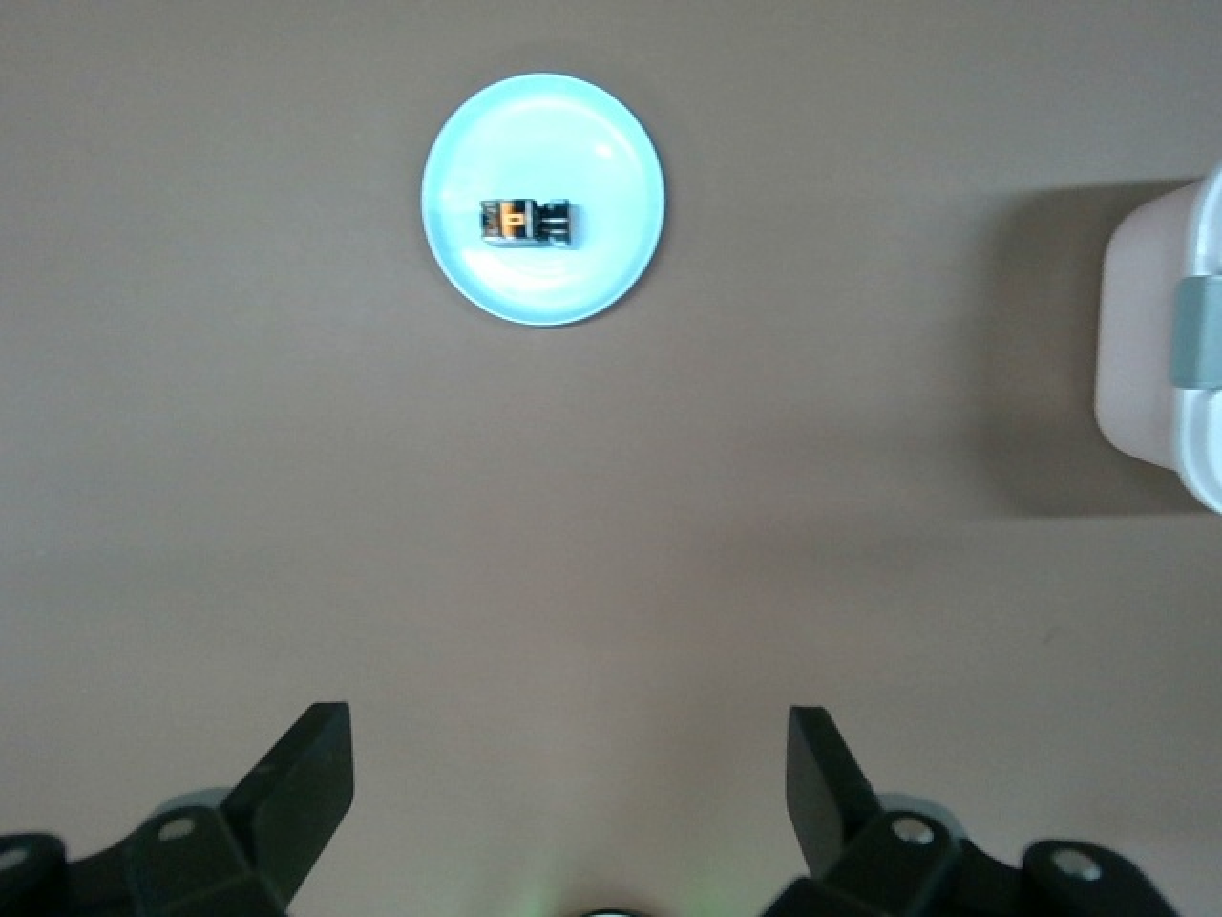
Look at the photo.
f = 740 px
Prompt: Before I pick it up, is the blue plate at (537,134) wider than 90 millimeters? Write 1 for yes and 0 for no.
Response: 1

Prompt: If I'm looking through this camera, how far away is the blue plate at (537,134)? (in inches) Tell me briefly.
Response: From the lens, the blue plate at (537,134) is about 22.3 inches away.

